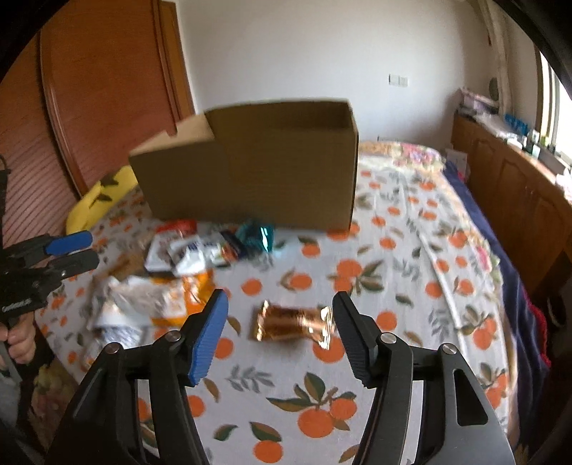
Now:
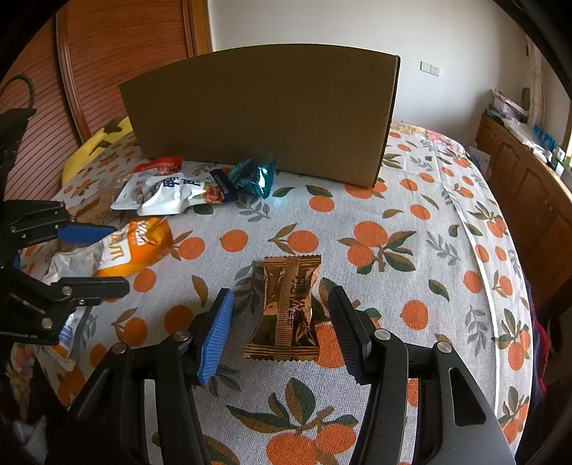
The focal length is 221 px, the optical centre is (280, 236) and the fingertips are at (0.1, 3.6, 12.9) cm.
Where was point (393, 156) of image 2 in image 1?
[365, 197]
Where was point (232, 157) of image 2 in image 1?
[234, 217]
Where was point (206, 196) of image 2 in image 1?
[224, 255]
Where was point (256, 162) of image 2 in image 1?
[258, 223]
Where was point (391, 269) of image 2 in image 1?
[366, 291]
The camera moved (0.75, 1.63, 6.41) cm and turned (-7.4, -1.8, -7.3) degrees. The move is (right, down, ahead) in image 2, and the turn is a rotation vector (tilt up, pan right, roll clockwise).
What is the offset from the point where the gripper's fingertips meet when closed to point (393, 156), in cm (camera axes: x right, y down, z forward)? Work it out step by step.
Match in image 1: (365, 197)
Lens distortion: too large to triangulate
Estimated depth: about 23.3 cm
Right of the camera: about 14.0 cm
Down from the camera: about -9.8 cm
From the fingertips = (right, down, depth) - fingertips = (14.0, -9.8, 23.3) - (0.1, 3.6, 12.9) = (13.9, -13.4, 10.4) cm
Is that point where the fingertips would close? no
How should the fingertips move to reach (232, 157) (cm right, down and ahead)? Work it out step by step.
Match in image 1: (234, 217)
Lens distortion: too large to triangulate
Estimated depth: about 21.4 cm
Right of the camera: about -4.9 cm
Down from the camera: about -8.2 cm
From the fingertips = (right, down, depth) - fingertips = (-4.9, -8.2, 21.4) - (0.1, 3.6, 12.9) = (-5.0, -11.8, 8.5) cm
Is that point where the fingertips would close? no
